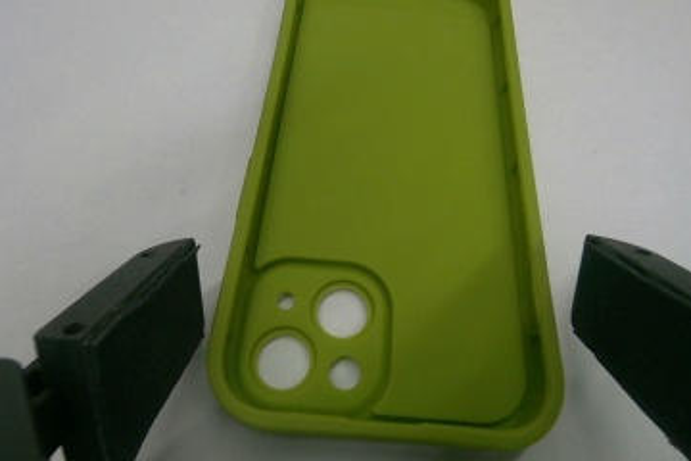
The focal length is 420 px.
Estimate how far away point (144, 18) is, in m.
0.15
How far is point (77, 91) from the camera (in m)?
0.13
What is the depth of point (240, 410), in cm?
9.0
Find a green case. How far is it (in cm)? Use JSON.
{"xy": [386, 216], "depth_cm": 11.7}
